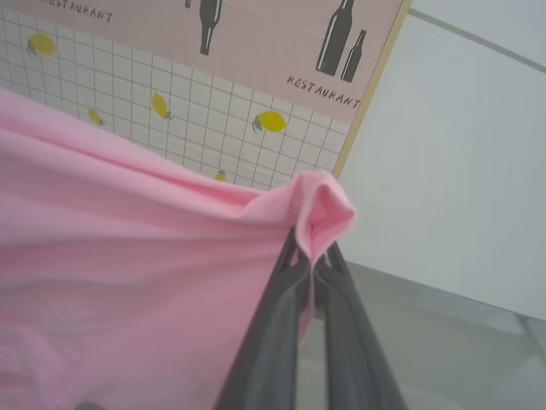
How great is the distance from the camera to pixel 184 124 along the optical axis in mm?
738

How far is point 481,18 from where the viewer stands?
0.592 metres

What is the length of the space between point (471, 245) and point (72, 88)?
124.9 cm

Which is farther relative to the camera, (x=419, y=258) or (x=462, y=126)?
(x=419, y=258)

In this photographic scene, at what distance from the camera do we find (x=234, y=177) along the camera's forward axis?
2.573 feet

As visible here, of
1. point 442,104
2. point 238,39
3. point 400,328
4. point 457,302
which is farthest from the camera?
point 457,302

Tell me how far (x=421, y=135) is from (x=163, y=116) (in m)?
0.681

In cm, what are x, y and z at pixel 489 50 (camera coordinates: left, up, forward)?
(-51.5, 37.0, 61.0)

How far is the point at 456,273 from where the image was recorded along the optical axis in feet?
3.084

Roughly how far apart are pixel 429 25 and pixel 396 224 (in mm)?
557

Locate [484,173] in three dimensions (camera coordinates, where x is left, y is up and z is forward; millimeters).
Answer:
(-608, 89, 749)

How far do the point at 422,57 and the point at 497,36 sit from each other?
17.9 cm

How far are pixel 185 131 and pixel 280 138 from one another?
249 mm

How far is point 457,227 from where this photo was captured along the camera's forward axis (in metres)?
0.850

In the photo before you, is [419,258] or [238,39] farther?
[419,258]

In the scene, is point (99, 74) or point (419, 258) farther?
point (419, 258)

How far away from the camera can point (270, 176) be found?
0.759 m

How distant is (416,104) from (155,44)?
64.9 cm

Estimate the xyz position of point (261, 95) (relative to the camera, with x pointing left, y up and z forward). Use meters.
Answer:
(0.025, 0.257, 0.664)

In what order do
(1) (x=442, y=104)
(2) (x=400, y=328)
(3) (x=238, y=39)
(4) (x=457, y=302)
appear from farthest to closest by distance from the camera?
1. (4) (x=457, y=302)
2. (2) (x=400, y=328)
3. (1) (x=442, y=104)
4. (3) (x=238, y=39)

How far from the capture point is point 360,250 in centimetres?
97.0

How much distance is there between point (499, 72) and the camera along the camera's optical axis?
624 millimetres

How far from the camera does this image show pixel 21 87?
2.564ft
